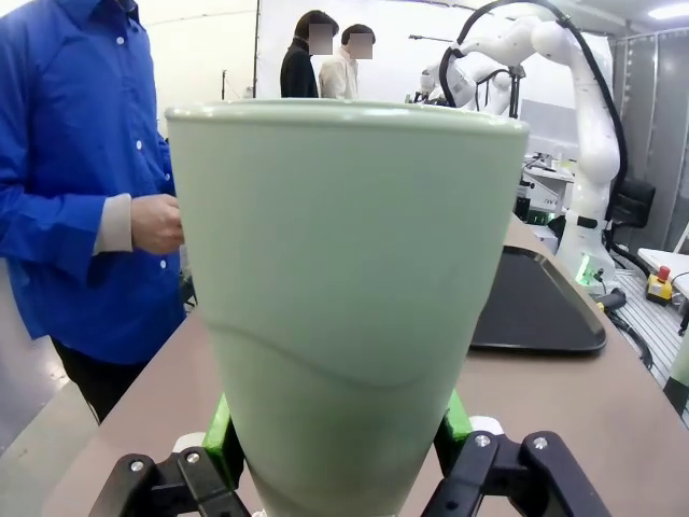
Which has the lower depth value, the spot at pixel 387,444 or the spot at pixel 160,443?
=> spot at pixel 387,444
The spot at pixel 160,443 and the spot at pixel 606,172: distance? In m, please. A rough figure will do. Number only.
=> 0.98
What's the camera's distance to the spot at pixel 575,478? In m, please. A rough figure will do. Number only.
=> 0.07
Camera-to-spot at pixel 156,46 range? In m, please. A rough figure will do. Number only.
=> 3.77
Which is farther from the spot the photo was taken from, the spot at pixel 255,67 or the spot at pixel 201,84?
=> spot at pixel 201,84
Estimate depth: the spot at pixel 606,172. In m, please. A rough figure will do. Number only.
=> 0.75
